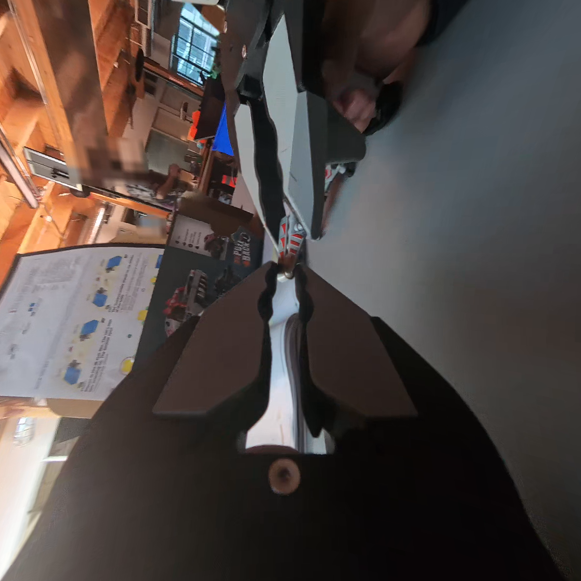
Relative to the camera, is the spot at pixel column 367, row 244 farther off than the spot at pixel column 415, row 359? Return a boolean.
True

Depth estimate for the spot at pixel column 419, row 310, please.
Around 14.8 cm.

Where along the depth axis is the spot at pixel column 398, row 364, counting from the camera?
Around 7.8 cm.

